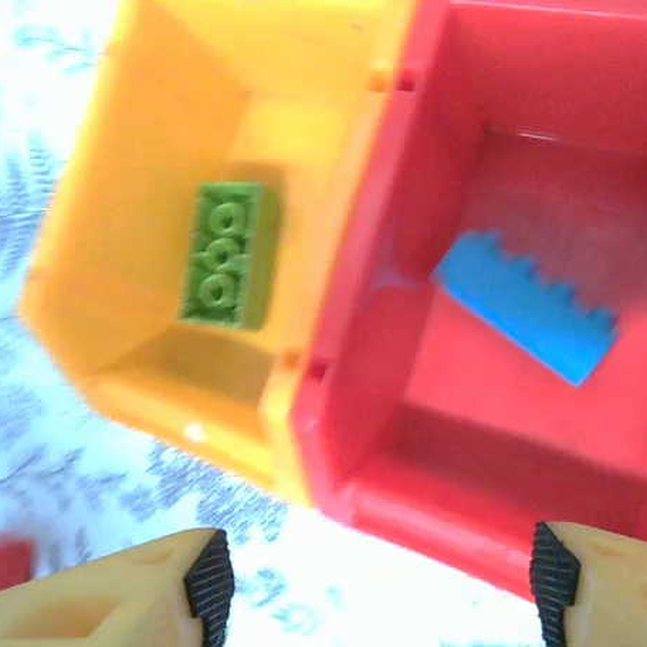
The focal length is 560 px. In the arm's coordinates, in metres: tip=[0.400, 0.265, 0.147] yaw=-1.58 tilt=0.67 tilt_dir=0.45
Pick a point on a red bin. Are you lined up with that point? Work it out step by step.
Red bin: pixel (355, 427)
Going straight down, the gripper lands at: (487, 478)
Offset right in the picture ≈ -0.036 m
Offset up in the picture ≈ 0.020 m
Picture right, in the arm's axes = (cos(yaw), sin(yaw)) = (cos(-1.58), sin(-1.58)) = (-0.009, -1.000)
Picture up, in the arm's axes = (-sin(yaw), cos(yaw)) = (1.000, -0.009)
Move = offset right · picture right + offset up · picture up = -0.036 · (-0.009, -1.000) + 0.020 · (1.000, -0.009) = (0.020, 0.036) m
Goal = tip + move = (0.400, 0.265) + (0.020, 0.036) = (0.420, 0.301) m
Distance to move = √(0.020² + 0.036²) = 0.041 m
Lined up (within 0.02 m)? 0.041 ≥ 0.02, so no
